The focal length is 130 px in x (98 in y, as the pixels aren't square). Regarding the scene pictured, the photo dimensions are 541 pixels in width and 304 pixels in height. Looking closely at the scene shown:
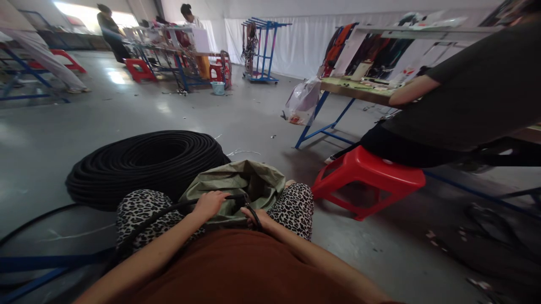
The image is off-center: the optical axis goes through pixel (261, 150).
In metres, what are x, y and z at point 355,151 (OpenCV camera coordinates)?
(0.534, 0.005, 0.760)

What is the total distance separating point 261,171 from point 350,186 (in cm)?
99.9

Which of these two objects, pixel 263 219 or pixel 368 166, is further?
pixel 368 166

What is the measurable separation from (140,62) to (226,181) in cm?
434.5

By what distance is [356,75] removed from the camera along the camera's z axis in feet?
3.29

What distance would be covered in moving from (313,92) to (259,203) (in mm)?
977

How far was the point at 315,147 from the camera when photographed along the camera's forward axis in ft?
4.85

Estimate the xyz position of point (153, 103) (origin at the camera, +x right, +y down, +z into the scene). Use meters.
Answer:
(-1.605, -0.939, 1.989)

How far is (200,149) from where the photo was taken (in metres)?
0.84

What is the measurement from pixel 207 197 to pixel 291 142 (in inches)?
49.30

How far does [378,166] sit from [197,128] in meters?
1.68

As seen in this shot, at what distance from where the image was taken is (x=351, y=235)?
0.79m

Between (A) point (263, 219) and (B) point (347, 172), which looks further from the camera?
(B) point (347, 172)

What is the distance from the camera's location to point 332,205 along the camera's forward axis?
94.2 cm

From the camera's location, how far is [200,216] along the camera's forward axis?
1.160ft

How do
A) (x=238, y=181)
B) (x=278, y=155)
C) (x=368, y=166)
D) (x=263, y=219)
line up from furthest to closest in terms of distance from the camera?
(x=278, y=155) > (x=238, y=181) > (x=368, y=166) > (x=263, y=219)

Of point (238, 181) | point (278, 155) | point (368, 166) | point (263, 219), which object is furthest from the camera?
point (278, 155)

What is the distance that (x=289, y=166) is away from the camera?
1.19 m

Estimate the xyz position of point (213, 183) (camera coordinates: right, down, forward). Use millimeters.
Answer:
(-246, 222, 684)

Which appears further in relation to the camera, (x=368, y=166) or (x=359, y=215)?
(x=359, y=215)

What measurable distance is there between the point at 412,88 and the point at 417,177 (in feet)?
1.73

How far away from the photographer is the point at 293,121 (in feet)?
3.68

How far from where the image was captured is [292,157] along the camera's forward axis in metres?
1.30
